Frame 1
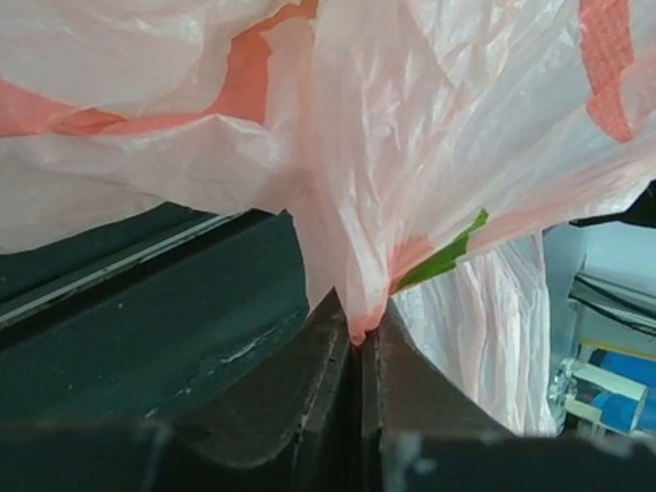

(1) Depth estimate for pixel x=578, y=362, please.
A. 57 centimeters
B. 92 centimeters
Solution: B
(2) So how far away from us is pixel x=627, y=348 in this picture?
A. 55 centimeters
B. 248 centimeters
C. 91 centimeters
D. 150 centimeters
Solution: C
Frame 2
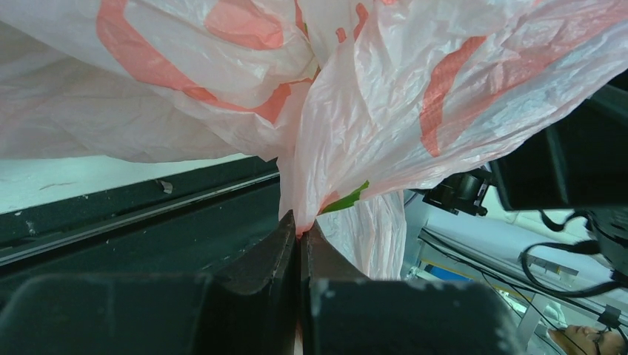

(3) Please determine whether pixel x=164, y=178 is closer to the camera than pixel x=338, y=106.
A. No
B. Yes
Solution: A
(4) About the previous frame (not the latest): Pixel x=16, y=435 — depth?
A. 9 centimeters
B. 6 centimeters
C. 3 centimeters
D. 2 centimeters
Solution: C
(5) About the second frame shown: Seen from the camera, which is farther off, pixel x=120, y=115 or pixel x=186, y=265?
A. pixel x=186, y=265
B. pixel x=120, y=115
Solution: A
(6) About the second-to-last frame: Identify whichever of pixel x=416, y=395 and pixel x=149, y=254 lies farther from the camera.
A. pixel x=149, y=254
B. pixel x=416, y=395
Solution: A
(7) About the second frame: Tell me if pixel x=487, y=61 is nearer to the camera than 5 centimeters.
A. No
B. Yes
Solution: A
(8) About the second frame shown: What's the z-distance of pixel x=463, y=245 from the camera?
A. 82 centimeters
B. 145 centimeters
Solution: A
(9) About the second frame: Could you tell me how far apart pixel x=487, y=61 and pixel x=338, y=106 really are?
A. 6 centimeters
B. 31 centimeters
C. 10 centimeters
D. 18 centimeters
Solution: A
